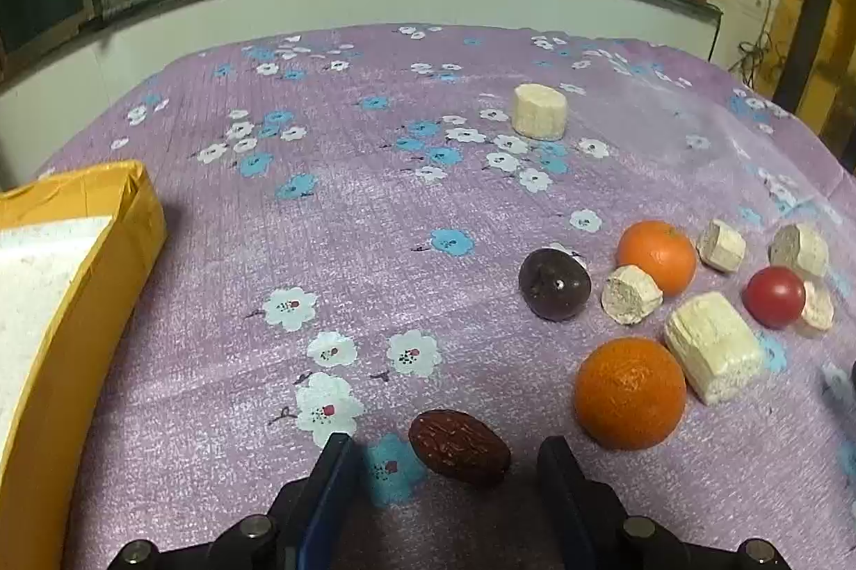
Moving the red tomato located at (774, 296) over to the purple flowered cloth located at (384, 211) requires a horizontal shift in the frame to the left.
Horizontal move in the image needed to bring the wrinkled red date to the red tomato located at (774, 296): right.
Considering only the image's vertical axis, the way the wrinkled red date lies from the red tomato located at (774, 296) is down.
camera-frame move from the yellow box located at (85, 308) to the wrinkled red date located at (460, 445): 134 mm right, 39 mm down and 0 mm back
The answer for where the wrinkled red date is vertically in the image relative to the purple flowered cloth located at (384, 211) is down.
